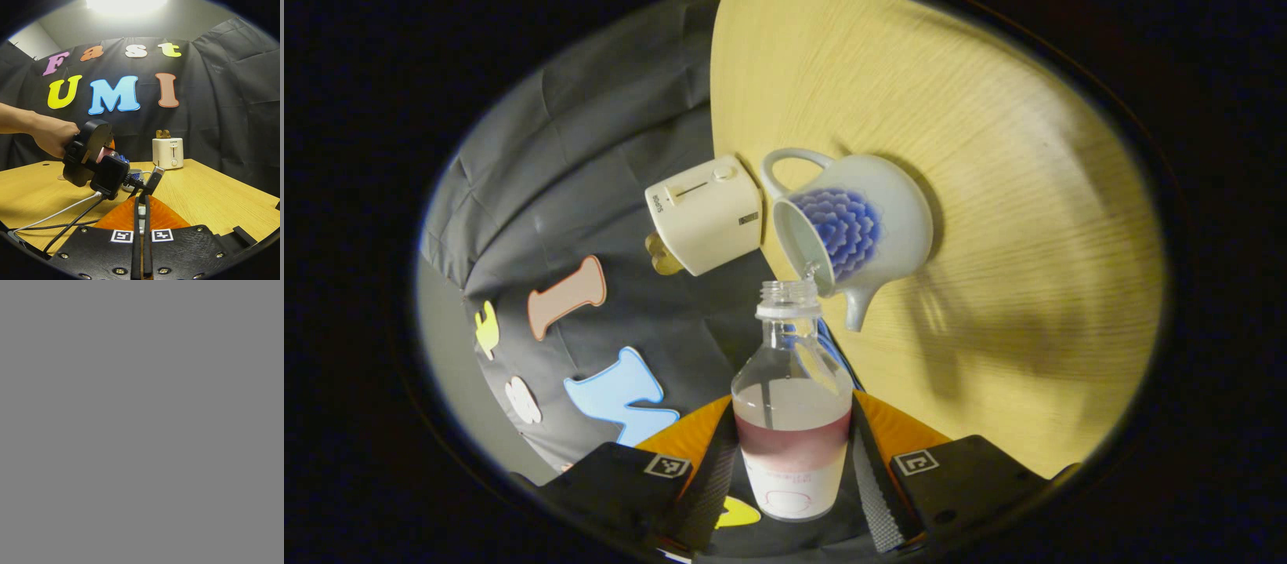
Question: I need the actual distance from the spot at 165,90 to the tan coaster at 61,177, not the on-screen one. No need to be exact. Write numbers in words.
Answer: eighty-four centimetres

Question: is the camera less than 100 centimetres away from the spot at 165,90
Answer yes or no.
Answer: yes

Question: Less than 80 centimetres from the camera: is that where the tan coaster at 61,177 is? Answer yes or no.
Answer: yes

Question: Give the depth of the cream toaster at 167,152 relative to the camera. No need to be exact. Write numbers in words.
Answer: fifty-four centimetres

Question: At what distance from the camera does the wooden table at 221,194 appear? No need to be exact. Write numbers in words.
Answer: twenty-three centimetres

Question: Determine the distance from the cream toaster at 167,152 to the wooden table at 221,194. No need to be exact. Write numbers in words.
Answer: thirty-three centimetres

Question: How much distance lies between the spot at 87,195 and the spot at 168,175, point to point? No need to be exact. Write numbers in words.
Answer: thirty-two centimetres

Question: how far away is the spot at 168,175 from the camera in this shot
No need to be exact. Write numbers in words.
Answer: forty-six centimetres

